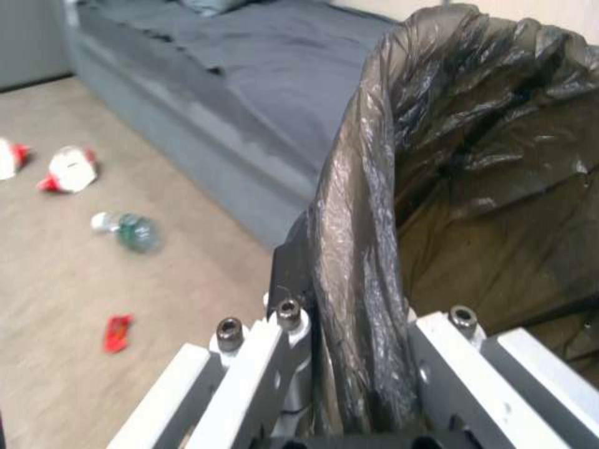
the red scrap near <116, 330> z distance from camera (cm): 57.1
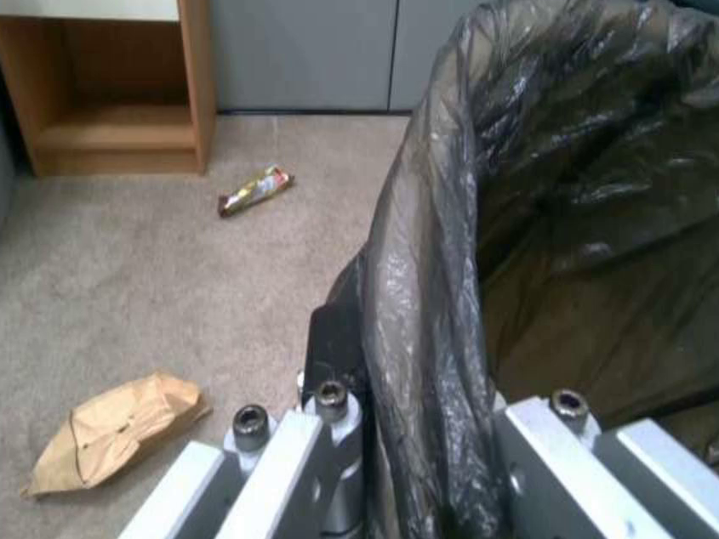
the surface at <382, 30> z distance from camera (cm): 120.8
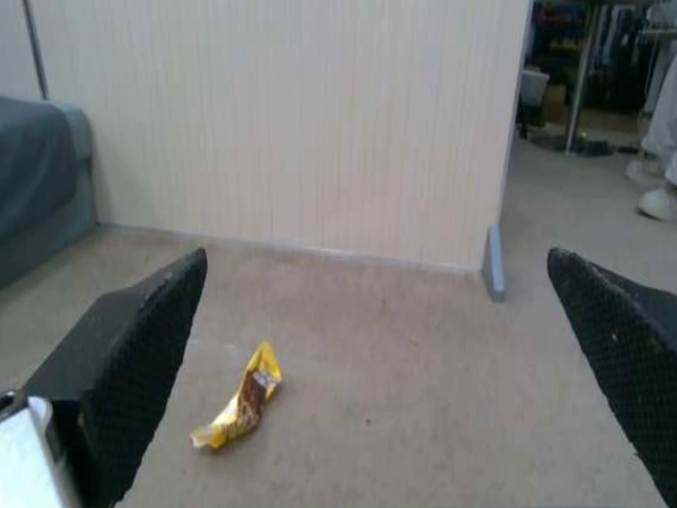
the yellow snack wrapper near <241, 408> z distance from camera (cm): 64.0
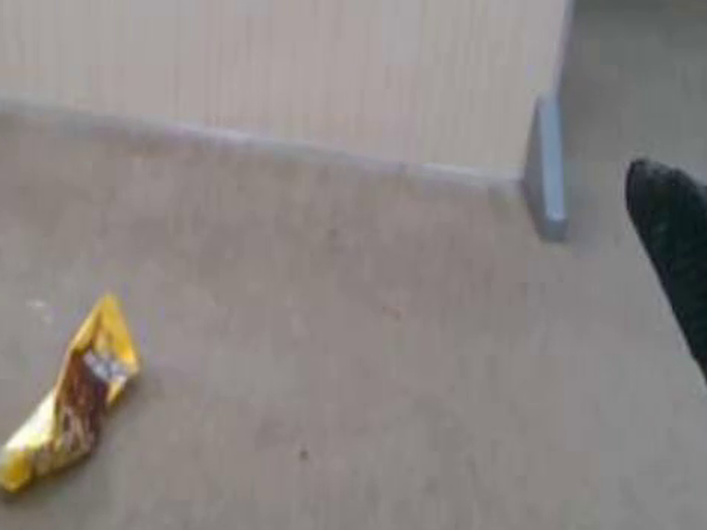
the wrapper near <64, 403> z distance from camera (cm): 62.0
